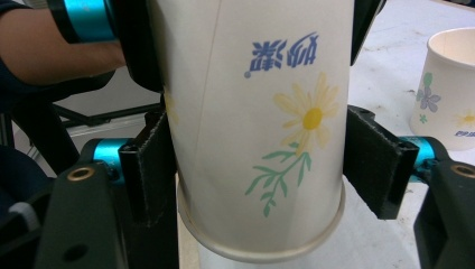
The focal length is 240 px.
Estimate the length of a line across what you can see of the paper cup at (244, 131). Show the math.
Actual size ≈ 5.8 cm
Endpoints: (171, 131), (344, 131)
Size in the image = 344 - 171 = 173 px
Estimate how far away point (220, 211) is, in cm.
8.2
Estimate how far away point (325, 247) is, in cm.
16.4
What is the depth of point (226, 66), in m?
0.062
